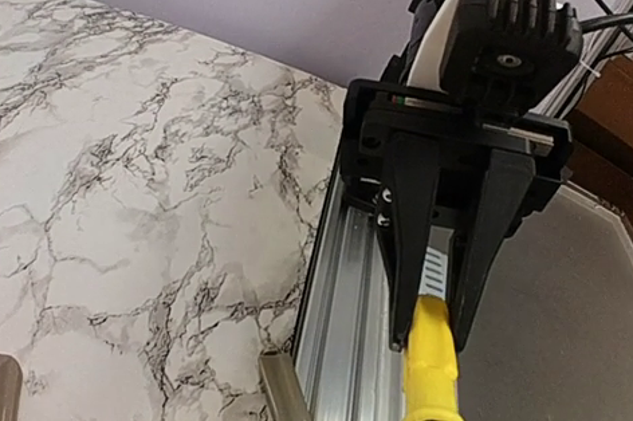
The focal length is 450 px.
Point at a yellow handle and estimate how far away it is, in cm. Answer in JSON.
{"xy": [429, 377], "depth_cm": 13.1}
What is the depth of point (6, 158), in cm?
29.0
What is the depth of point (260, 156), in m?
0.438
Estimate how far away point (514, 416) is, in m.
0.341
